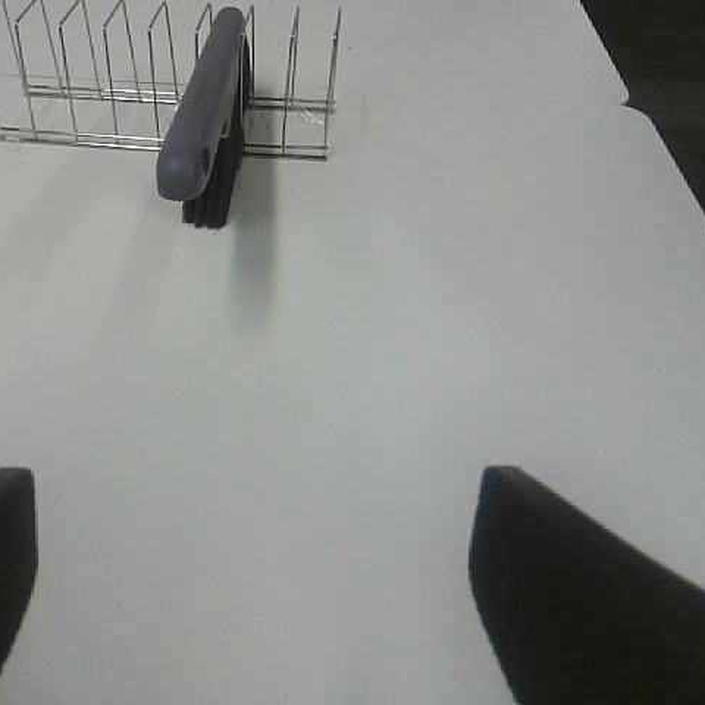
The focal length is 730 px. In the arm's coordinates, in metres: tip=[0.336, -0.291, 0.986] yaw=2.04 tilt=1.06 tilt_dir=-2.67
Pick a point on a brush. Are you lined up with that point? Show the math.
Brush: at (201, 119)
Where the gripper would land if lowered vertically: below the picture
Error right in the picture ≈ -0.025 m
Error up in the picture ≈ 0.333 m
Picture right, in the arm's axes = (cos(yaw), sin(yaw)) = (cos(2.04), sin(2.04)) = (-0.452, 0.892)
Picture up, in the arm's axes = (-sin(yaw), cos(yaw)) = (-0.892, -0.452)
Move = error right × picture right + error up × picture up = -0.025 × (-0.452, 0.892) + 0.333 × (-0.892, -0.452) = (-0.286, -0.173) m
Goal = tip + move = (0.336, -0.291) + (-0.286, -0.173) = (0.050, -0.464) m
Length of the move = √((-0.286)² + (-0.173)²) = 0.334 m
Lined up (within 0.02 m)? 0.334 ≥ 0.02, so no
